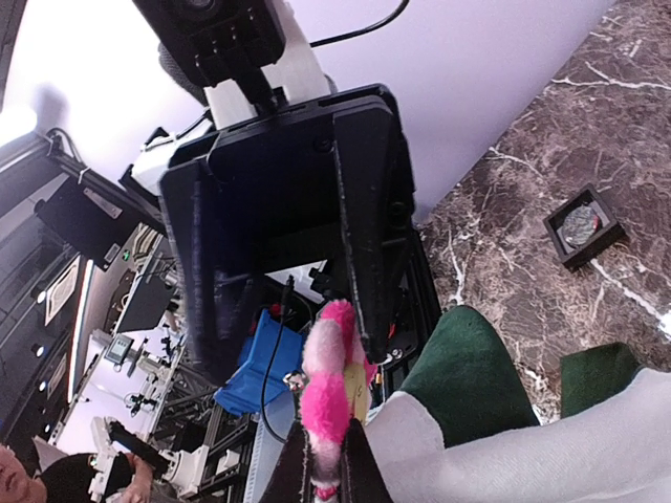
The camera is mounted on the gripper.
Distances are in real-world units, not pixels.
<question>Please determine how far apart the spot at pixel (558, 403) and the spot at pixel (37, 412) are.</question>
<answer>Around 563.3 cm</answer>
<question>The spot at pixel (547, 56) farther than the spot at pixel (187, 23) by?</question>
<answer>Around 35.1 cm</answer>
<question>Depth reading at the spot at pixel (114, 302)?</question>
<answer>Around 482.3 cm</answer>
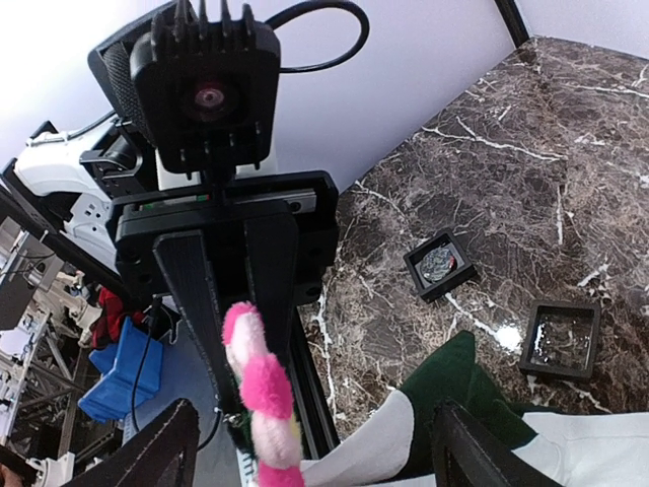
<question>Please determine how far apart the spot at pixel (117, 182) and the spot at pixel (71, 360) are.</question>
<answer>Around 376.1 cm</answer>
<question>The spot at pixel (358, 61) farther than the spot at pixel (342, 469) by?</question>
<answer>Around 42.7 cm</answer>
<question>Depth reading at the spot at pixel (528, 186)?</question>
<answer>Around 37.6 cm</answer>
